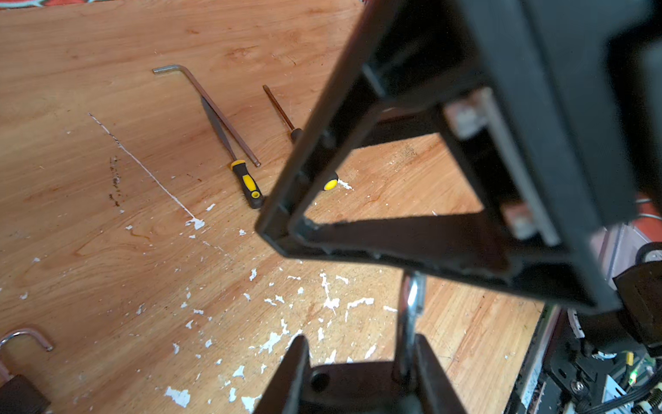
the point at (34,35) z distance from camera: 37 cm
camera range to the point at (257,384): 27 cm
the point at (146,60) depth (from camera): 40 cm
3D dist the point at (230,153) to the point at (257,384): 23 cm
depth reading for the point at (230,153): 36 cm
nearer of the point at (503,326) and the point at (115,341): The point at (115,341)
